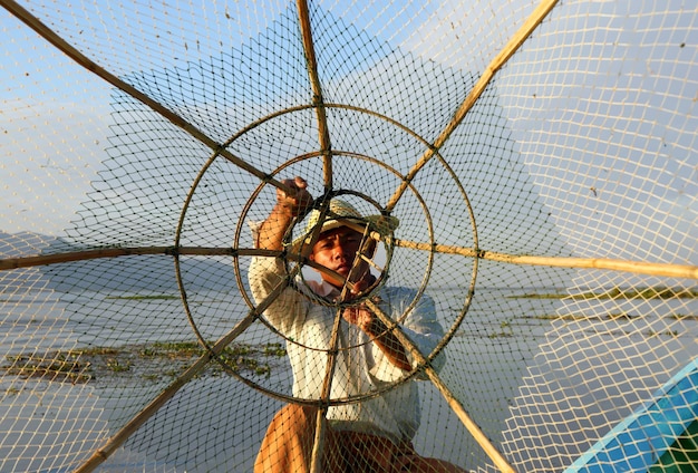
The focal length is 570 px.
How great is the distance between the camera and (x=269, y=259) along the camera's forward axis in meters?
2.77

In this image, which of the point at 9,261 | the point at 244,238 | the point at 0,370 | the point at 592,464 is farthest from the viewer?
the point at 0,370

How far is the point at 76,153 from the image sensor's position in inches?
100

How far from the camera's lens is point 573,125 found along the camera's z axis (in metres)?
2.43

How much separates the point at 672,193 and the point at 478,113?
36.1 inches

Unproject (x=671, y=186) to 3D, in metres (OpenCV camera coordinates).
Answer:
(1.22, -0.19, 2.15)

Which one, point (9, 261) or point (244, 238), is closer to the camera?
point (9, 261)

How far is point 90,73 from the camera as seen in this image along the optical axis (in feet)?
7.62

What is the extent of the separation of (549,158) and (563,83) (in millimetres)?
358

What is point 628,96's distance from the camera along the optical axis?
2189 millimetres

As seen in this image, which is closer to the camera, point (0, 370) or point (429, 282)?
point (429, 282)

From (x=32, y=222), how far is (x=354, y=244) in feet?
5.16

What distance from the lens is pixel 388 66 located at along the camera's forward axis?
8.85 ft

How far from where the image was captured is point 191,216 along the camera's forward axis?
2.70 m

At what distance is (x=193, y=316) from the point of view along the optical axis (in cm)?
282

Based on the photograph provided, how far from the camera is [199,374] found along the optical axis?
2746 millimetres

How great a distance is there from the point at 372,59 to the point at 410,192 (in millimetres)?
729

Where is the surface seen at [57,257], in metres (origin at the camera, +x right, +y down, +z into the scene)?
(-1.13, 0.08, 2.21)

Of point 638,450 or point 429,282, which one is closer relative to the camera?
point 638,450

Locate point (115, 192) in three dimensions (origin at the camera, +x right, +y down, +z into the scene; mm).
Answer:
(-1034, -195, 2514)

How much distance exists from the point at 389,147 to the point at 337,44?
573mm

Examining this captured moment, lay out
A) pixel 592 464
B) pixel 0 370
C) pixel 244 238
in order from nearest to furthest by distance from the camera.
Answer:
pixel 592 464 → pixel 244 238 → pixel 0 370

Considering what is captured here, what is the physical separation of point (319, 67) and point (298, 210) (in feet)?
2.25
